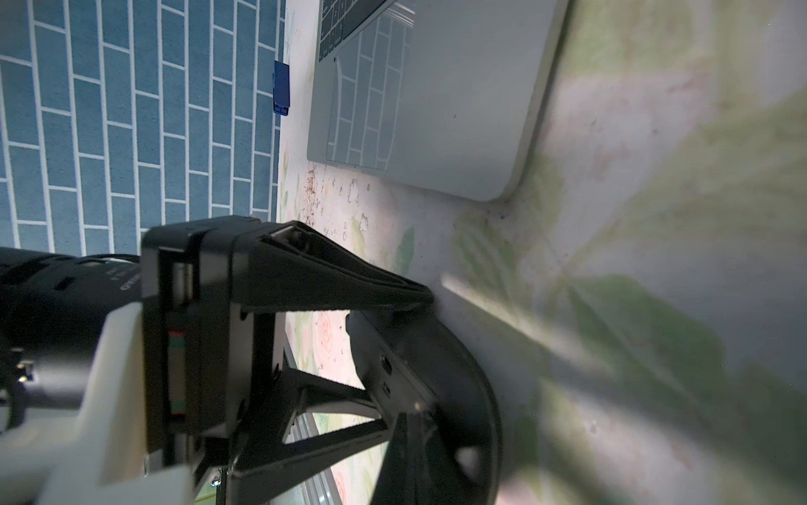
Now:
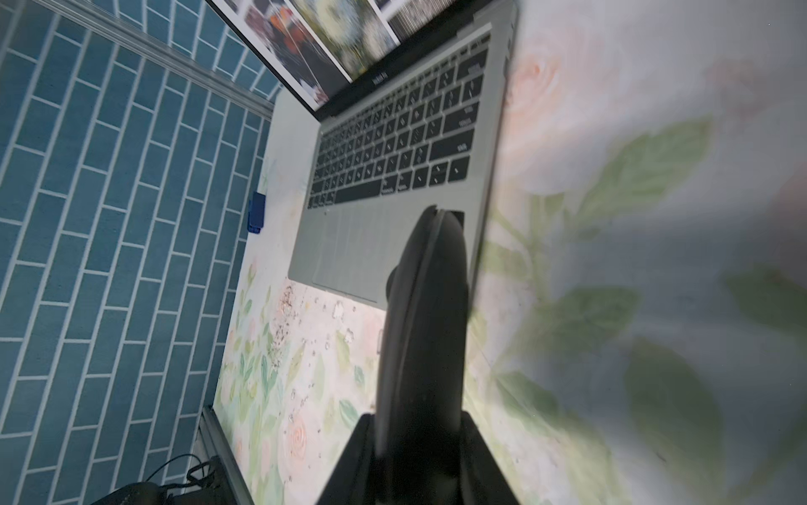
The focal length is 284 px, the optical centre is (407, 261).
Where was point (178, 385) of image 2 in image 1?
hidden
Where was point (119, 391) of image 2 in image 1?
hidden
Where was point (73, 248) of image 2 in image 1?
[122, 139]
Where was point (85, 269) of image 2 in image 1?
[138, 161]
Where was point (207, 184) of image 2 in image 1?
[231, 60]
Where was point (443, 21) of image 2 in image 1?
out of view
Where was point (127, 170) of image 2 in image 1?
[148, 47]
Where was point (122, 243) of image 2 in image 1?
[164, 133]
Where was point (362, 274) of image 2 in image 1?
[375, 136]
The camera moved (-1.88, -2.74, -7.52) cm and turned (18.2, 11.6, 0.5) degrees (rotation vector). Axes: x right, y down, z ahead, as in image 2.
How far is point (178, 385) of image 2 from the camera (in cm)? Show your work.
Match in image 1: hidden, so can't triangulate
Depth ~ 65.1 cm
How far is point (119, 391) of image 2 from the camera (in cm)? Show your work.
Match in image 1: hidden, so can't triangulate
Depth ~ 58.8 cm
